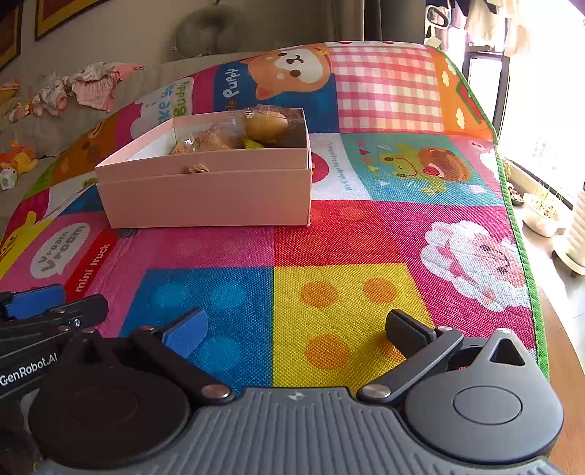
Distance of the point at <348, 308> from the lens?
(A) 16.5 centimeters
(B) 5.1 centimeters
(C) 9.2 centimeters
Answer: A
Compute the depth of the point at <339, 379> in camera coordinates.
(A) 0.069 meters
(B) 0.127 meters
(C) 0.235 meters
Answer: B
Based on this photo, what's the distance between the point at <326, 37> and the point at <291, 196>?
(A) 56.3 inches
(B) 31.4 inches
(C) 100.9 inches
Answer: B
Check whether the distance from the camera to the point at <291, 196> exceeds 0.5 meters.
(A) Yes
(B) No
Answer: B
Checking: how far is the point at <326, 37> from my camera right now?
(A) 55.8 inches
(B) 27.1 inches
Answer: B
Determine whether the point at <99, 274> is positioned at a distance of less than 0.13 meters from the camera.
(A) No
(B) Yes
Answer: A
